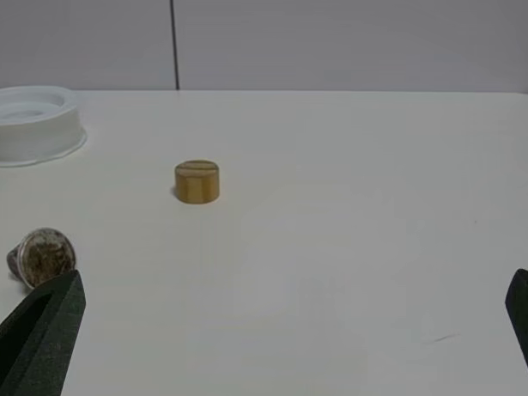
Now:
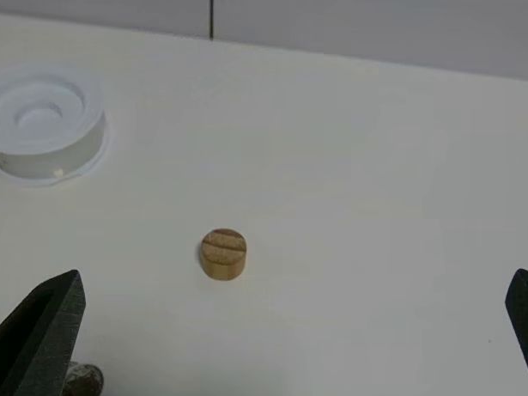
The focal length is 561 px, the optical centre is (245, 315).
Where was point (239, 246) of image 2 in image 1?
[212, 167]
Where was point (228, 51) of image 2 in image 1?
[192, 93]
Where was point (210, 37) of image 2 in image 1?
[177, 89]
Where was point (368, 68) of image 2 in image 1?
[318, 95]
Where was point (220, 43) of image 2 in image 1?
[185, 91]
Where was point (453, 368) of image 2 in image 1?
[448, 244]
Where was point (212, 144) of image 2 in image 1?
[183, 137]
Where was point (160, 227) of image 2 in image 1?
[135, 181]
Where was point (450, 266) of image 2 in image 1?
[423, 186]
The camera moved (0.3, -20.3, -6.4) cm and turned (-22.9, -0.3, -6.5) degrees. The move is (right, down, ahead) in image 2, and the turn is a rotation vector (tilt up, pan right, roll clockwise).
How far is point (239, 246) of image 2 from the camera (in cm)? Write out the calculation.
Same point in image 1: (212, 167)
Lens distortion: small
Without the rotation = (212, 167) rotated by (22.9, 0.3, 6.5) degrees = (243, -121)
Shift in y = -121 − 246 = -367 px
Pixels from centre = -121 − 315 = -436 px
Depth = (focal length × move down − pixels from centre × move ahead) ÷ shift = (561 × (-20.3) − (-436) × (-6.4)) ÷ (-367) = (-11388.3 − 2790.4) ÷ (-367) = -14178.7 ÷ (-367) = 38.6 cm
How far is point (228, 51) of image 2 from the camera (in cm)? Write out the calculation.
Same point in image 1: (192, 93)
Lens distortion: small
Without the rotation = (192, 93) rotated by (22.9, 0.3, 6.5) degrees = (228, -242)
Shift in y = -242 − 51 = -293 px
Pixels from centre = -242 − 315 = -557 px
Depth = (focal length × move down − pixels from centre × move ahead) ÷ shift = (561 × (-20.3) − (-557) × (-6.4)) ÷ (-293) = (-11388.3 − 3564.8) ÷ (-293) = -14953.1 ÷ (-293) = 51.0 cm
